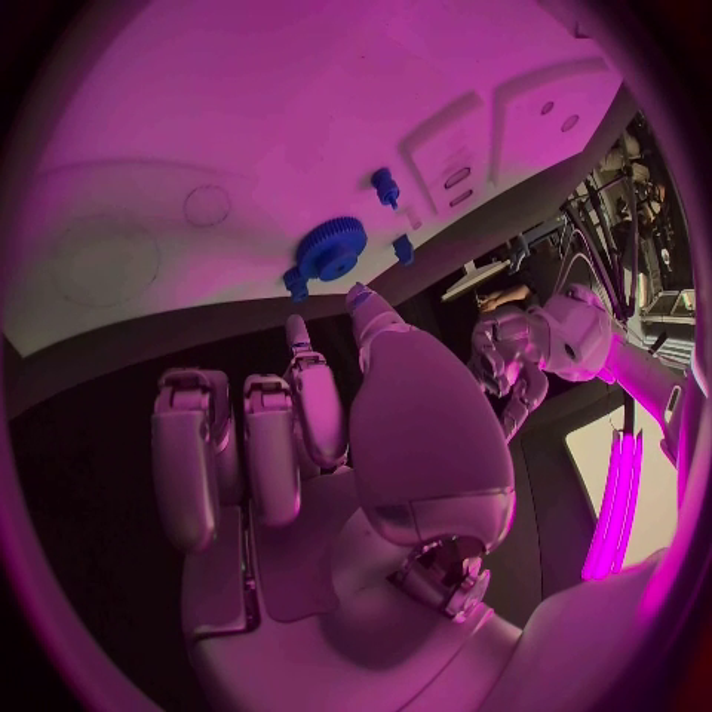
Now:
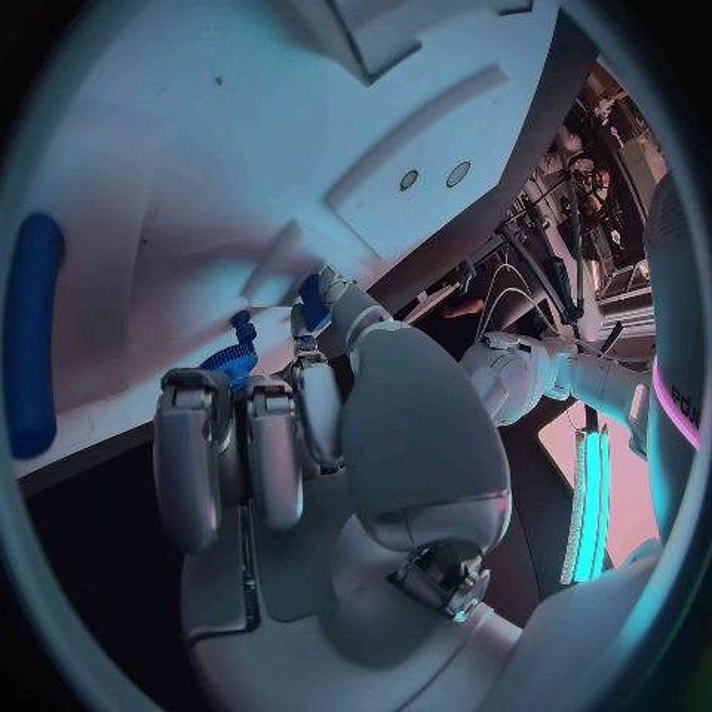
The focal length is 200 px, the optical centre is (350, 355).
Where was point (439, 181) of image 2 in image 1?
[558, 122]
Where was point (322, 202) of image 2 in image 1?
[494, 91]
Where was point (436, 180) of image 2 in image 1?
[557, 119]
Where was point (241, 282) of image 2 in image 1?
[410, 126]
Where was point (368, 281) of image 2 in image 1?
[472, 202]
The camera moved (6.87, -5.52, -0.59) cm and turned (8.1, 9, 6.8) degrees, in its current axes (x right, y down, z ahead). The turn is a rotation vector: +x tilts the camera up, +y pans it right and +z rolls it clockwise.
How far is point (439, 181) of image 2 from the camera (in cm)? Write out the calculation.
Match in image 1: (558, 122)
Lens distortion: too large to triangulate
Depth ≈ 10.5 cm
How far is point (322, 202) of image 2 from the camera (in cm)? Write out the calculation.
Match in image 1: (494, 91)
Lens distortion: too large to triangulate
Depth ≈ 8.7 cm
